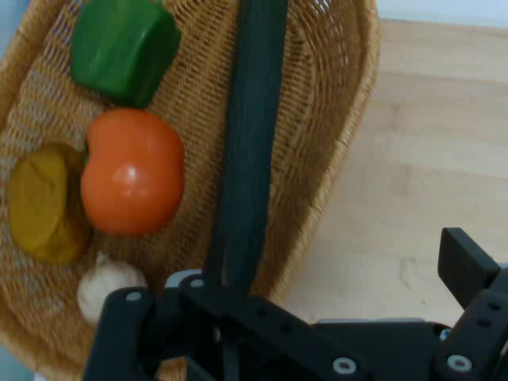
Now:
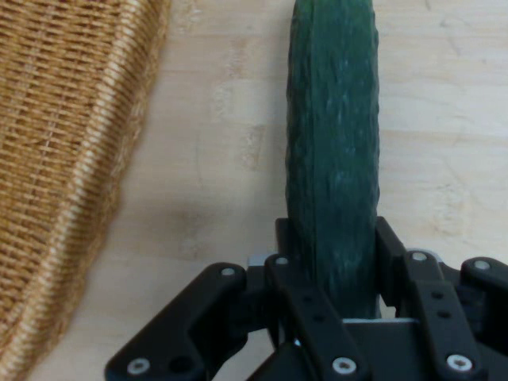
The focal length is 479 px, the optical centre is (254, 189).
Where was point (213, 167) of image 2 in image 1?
[374, 189]
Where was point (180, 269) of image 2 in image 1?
[348, 256]
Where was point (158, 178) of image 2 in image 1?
[334, 194]
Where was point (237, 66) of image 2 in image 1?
[393, 122]
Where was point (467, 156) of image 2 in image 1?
out of view
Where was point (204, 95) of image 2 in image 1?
[369, 140]
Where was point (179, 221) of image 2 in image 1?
[348, 224]
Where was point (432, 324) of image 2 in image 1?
on the gripper
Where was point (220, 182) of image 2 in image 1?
[378, 200]
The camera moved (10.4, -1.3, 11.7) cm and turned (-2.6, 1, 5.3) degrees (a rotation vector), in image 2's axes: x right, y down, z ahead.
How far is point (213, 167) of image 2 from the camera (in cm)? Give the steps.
Match in image 1: (374, 189)
Lens distortion: small
Without the rotation = (374, 189) rotated by (2.6, -1, -5.3) degrees = (364, 157)
Disparity in x = 364 - 213 = 151 px
Pixels from centre = 364 - 254 = 110 px
Depth = (focal length · move right - pixels from centre · move ahead) / disparity = (479 · 10.4 - 110 · 11.7) / 151 = (4981.6 - 1287) / 151 = 3694.6 / 151 = 24.5 cm
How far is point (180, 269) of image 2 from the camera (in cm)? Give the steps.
Match in image 1: (348, 256)
Lens distortion: small
Without the rotation = (348, 256) rotated by (2.6, -1, -5.3) degrees = (344, 225)
Disparity in x = 344 - 180 = 164 px
Pixels from centre = 344 - 254 = 90 px
Depth = (focal length · move right - pixels from centre · move ahead) / disparity = (479 · 10.4 - 90 · 11.7) / 164 = (4981.6 - 1053) / 164 = 3928.6 / 164 = 24.0 cm
